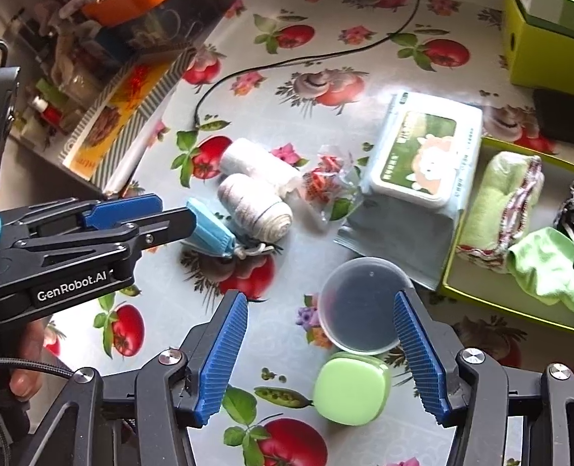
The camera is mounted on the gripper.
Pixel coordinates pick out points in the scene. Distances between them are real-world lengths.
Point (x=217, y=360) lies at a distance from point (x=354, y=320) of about 143 mm.
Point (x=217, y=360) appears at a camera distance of 84 mm.
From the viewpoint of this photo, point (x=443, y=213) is 207 mm away.
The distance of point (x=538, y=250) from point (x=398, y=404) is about 175 mm.
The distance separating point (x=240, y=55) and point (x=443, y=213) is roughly 422 mm.
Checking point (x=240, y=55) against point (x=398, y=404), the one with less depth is point (x=398, y=404).
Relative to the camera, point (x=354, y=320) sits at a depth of 208 mm.
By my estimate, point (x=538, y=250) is 194 mm from the camera.
